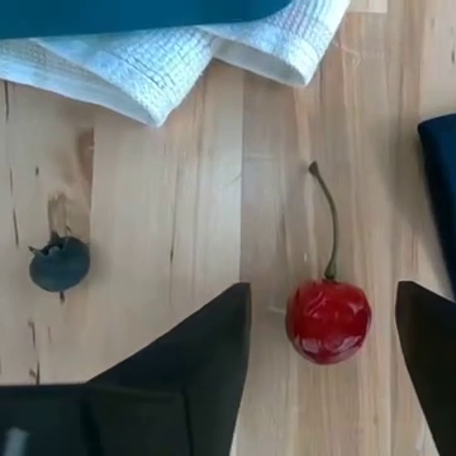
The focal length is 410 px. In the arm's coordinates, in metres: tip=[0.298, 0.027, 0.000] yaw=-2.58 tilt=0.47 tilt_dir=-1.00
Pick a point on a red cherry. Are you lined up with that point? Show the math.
Red cherry: pixel (329, 318)
Going straight down, the gripper lands at: (329, 299)
Gap right in the image ≈ 0.000 m
Gap up in the image ≈ -0.004 m
Image right, in the arm's axes = (cos(yaw), sin(yaw)) = (cos(-2.58), sin(-2.58)) = (-0.846, -0.533)
Image up, in the arm's axes = (-sin(yaw), cos(yaw)) = (0.533, -0.846)
Move = gap right · image right + gap up · image up = 0.000 · (-0.846, -0.533) + (-0.004) · (0.533, -0.846) = (-0.002, 0.003) m
Target = tip + move = (0.298, 0.027) + (-0.002, 0.003) = (0.296, 0.030) m
Length of the move = √((-0.002)² + 0.003²) = 0.004 m
Lined up (within 0.02 m)? 0.004 < 0.02, so yes
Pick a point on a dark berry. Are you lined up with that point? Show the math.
Dark berry: pixel (61, 265)
Going straight down, the gripper lands at: (329, 299)
Gap right in the image ≈ -0.072 m
Gap up in the image ≈ 0.008 m
Image right, in the arm's axes = (cos(yaw), sin(yaw)) = (cos(-2.58), sin(-2.58)) = (-0.846, -0.533)
Image up, in the arm's axes = (-sin(yaw), cos(yaw)) = (0.533, -0.846)
Move = gap right · image right + gap up · image up = -0.072 · (-0.846, -0.533) + 0.008 · (0.533, -0.846) = (0.065, 0.032) m
Target = tip + move = (0.298, 0.027) + (0.065, 0.032) = (0.363, 0.059) m
Length of the move = √(0.065² + 0.032²) = 0.072 m
Lined up (within 0.02 m)? 0.072 ≥ 0.02, so no
